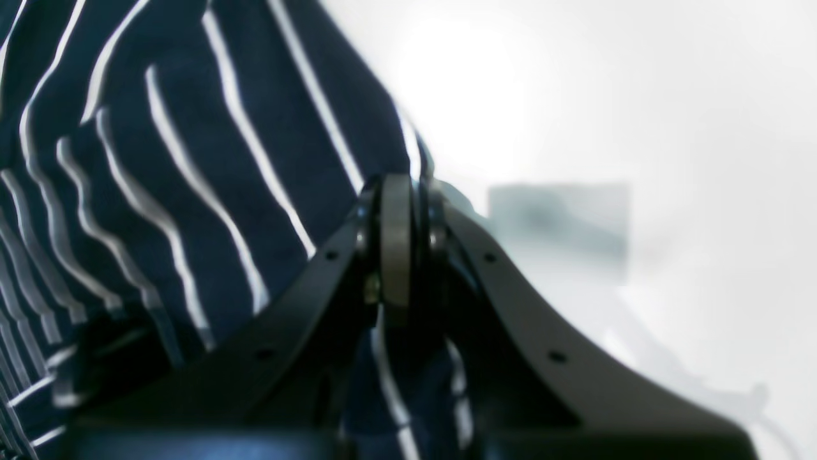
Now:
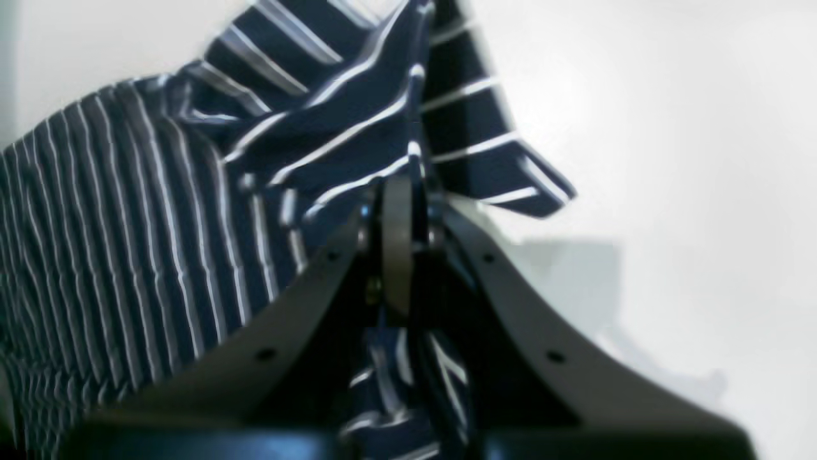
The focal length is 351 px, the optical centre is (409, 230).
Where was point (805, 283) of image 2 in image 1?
[559, 267]
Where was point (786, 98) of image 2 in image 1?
[499, 45]
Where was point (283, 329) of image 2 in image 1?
on the gripper
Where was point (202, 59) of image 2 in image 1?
out of view
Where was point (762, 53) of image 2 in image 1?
out of view
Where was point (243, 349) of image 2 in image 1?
on the gripper
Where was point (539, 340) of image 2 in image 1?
on the gripper
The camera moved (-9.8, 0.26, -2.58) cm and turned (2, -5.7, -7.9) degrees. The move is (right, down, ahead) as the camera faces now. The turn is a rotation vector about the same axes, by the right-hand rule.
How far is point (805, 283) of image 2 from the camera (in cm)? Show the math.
Same point in image 1: (559, 267)
Lens distortion: too large to triangulate
Depth by eye ≈ 13.5 cm
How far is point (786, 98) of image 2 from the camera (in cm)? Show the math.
Same point in image 1: (499, 45)
Lens distortion: too large to triangulate
Depth by eye ≈ 13.0 cm
